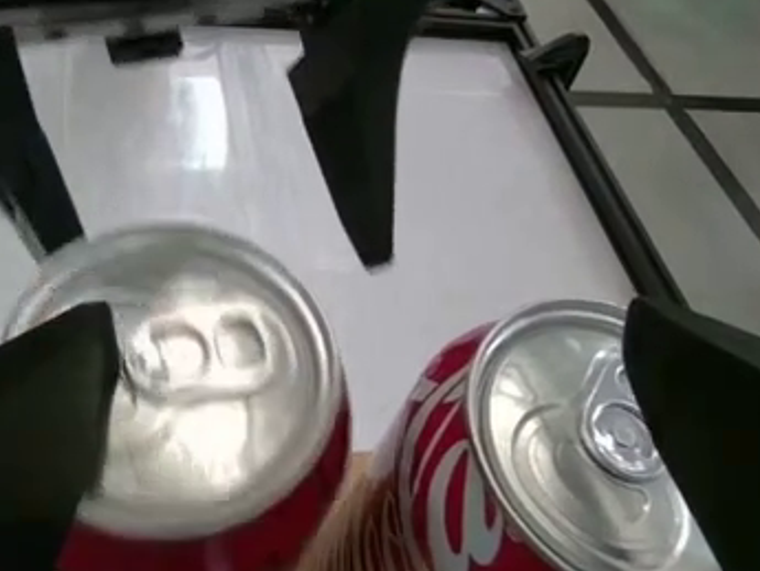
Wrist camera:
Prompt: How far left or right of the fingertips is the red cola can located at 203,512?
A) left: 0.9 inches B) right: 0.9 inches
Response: A

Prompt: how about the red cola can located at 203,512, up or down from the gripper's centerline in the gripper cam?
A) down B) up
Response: A

